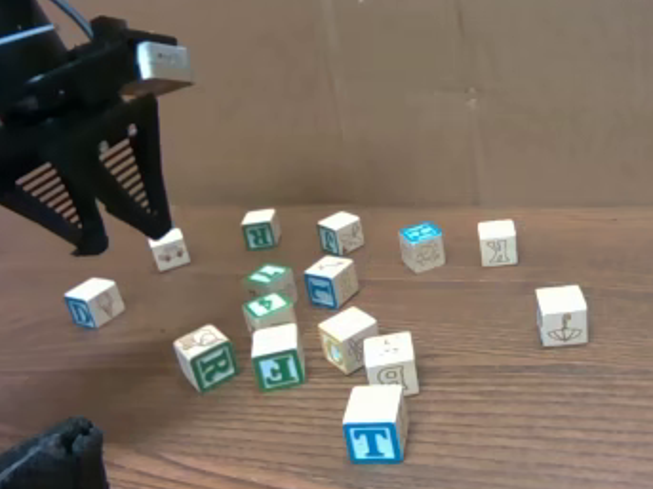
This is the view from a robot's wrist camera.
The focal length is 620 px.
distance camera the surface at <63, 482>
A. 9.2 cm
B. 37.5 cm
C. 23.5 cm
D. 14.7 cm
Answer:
A
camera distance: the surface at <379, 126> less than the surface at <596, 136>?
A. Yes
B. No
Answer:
B
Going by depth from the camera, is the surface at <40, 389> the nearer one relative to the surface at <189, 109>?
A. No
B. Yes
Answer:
B
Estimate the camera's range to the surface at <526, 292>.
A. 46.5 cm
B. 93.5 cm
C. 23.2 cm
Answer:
A
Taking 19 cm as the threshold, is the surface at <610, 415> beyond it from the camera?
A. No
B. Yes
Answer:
B
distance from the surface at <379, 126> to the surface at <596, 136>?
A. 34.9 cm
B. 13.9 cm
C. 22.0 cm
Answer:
C
